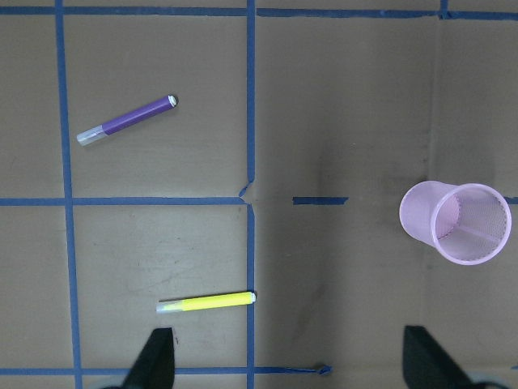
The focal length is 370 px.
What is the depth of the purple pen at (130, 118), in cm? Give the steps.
Physical size: about 13.5 cm
Endpoints: (78, 141), (176, 99)
Apparent size = sqrt((176 - 78)^2 + (141 - 99)^2) = 107 px
Depth = focal length * physical size / apparent size = 370 * 13.5 / 107 = 46.7 cm
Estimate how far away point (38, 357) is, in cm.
51.2
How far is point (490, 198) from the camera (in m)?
0.417
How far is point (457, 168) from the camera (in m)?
0.498
